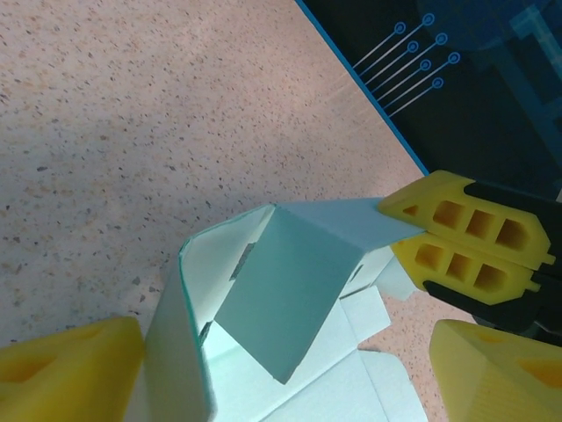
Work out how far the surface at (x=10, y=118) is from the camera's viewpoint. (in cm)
16.2 cm
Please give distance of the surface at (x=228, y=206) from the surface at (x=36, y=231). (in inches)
4.5 in
